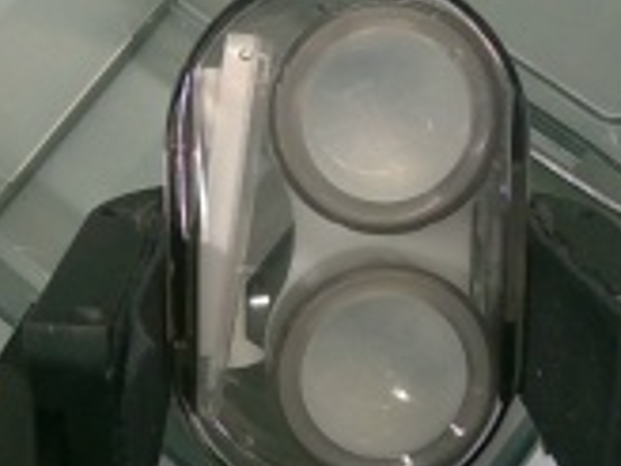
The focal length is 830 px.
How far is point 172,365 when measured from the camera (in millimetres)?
86

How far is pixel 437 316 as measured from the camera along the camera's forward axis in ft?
0.268

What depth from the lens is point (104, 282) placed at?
7.3 cm

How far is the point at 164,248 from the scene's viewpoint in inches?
3.28

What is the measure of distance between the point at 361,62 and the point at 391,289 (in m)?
0.022

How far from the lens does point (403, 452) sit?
8.1 centimetres

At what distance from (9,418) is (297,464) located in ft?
0.108

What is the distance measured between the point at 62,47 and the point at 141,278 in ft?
0.262

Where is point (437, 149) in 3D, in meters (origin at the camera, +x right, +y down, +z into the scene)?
(0.012, -0.008, 0.077)

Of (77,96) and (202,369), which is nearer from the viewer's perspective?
(202,369)

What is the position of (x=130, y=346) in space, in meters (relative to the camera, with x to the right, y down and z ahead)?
(-0.016, 0.010, 0.071)

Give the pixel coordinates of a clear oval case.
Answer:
(388, 107)

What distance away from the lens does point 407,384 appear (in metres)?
0.082

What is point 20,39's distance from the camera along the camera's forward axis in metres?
0.130

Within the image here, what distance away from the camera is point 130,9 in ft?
0.500

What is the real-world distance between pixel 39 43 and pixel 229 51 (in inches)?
2.69

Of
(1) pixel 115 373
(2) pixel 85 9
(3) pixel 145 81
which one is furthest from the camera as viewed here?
(3) pixel 145 81

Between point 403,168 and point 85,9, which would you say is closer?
point 403,168
